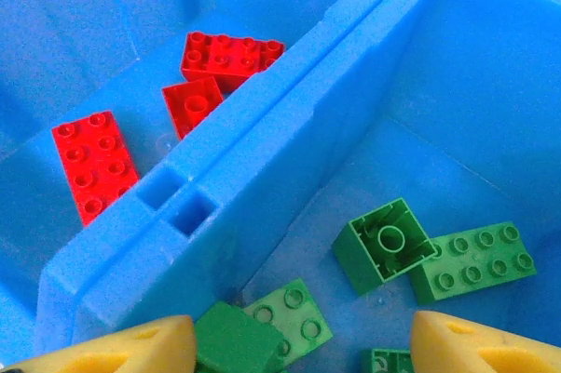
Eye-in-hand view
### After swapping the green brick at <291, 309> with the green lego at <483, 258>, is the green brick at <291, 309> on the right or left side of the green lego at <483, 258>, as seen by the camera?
right

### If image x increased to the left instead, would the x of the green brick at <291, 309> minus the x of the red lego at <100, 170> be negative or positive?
negative

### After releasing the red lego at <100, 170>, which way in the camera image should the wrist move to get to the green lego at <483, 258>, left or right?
right

